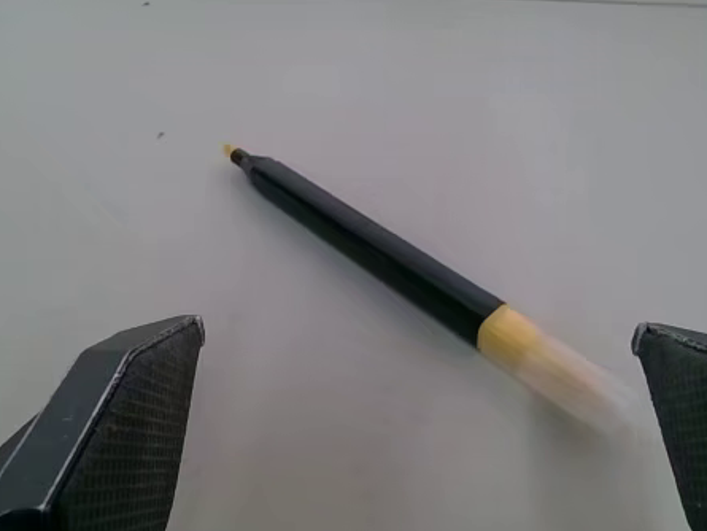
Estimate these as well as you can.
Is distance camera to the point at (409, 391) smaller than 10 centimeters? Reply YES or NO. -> NO
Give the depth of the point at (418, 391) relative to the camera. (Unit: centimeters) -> 13.6 centimeters
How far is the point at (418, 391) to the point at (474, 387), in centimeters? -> 1.2 centimeters
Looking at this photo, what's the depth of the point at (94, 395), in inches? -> 2.6 inches
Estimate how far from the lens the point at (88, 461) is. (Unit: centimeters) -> 6.0 centimeters
